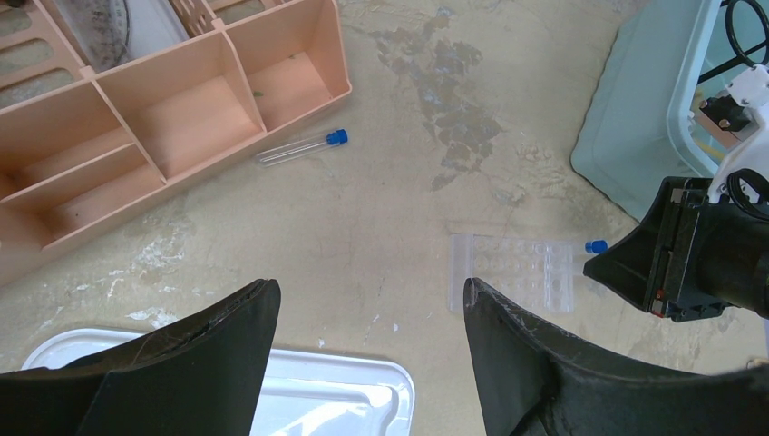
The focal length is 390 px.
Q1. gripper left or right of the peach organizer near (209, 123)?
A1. right

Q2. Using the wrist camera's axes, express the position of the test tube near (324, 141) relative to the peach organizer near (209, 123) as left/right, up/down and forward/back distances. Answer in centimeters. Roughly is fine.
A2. right: 8 cm / down: 0 cm / forward: 6 cm

